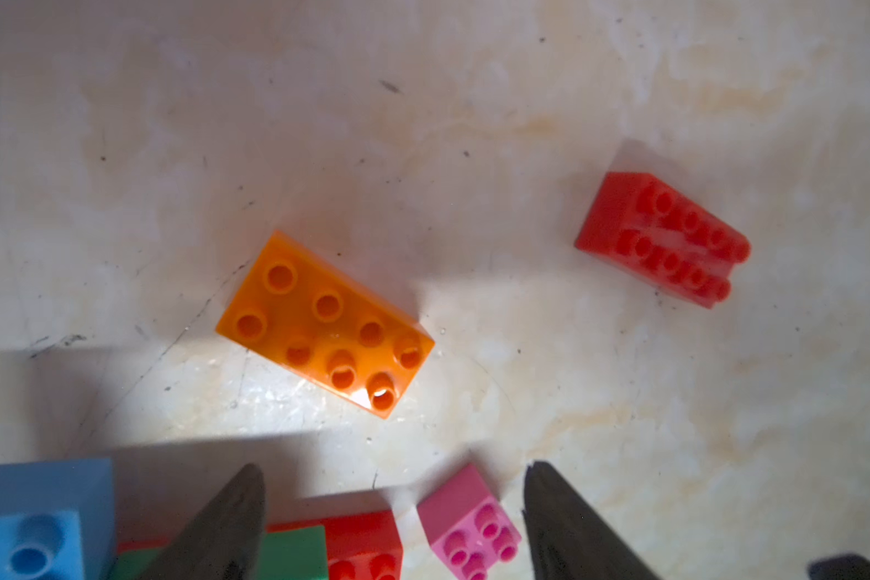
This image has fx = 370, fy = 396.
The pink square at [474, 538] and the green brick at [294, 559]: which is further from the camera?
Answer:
Probably the pink square.
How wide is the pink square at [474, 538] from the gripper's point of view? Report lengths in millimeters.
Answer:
Probably around 32mm.
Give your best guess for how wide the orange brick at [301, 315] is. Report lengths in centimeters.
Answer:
Around 3.2cm, I'd say.
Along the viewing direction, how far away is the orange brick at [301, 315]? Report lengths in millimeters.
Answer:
That's 113mm.
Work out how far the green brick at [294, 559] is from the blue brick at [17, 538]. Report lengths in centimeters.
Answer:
It comes to 7.2cm.
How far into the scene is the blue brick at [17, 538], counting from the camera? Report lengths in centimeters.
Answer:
The depth is 9.0cm.
